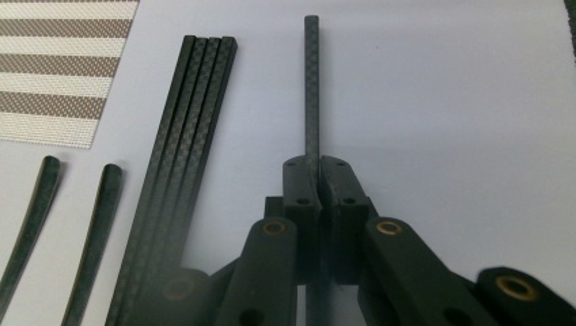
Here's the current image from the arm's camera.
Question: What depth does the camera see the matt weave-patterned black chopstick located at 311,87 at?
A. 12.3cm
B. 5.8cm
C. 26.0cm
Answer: A

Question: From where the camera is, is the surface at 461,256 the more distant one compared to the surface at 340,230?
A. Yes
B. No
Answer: A

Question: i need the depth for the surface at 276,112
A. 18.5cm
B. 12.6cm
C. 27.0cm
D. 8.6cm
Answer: B

